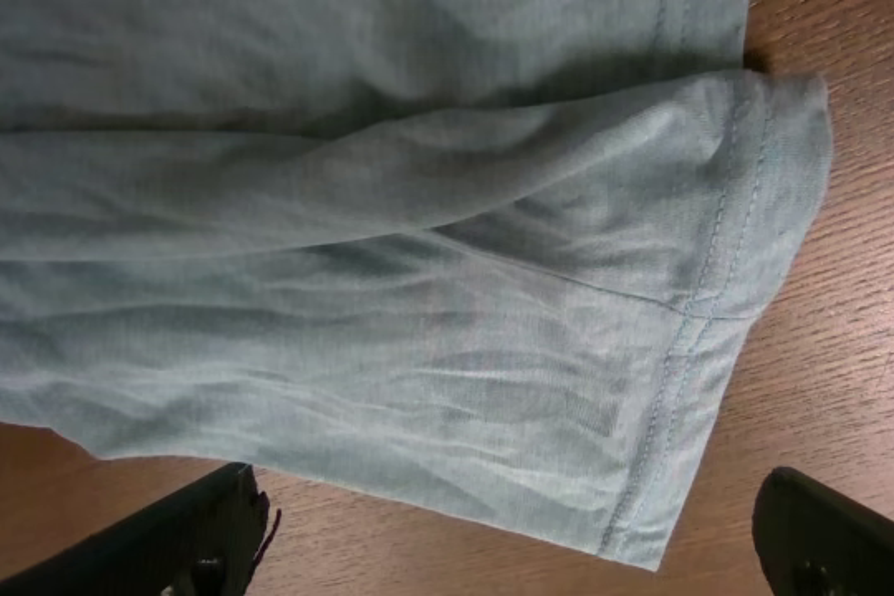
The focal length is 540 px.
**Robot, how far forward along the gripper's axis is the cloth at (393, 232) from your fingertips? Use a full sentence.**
The gripper's remaining advance to be level with the cloth at (393, 232) is 8.0 cm.

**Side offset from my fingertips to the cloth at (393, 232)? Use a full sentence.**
With respect to the gripper tips, the lateral displacement of the cloth at (393, 232) is 3.4 cm left.

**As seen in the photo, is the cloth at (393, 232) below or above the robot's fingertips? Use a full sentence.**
The cloth at (393, 232) appears above the robot's fingertips in the photo.

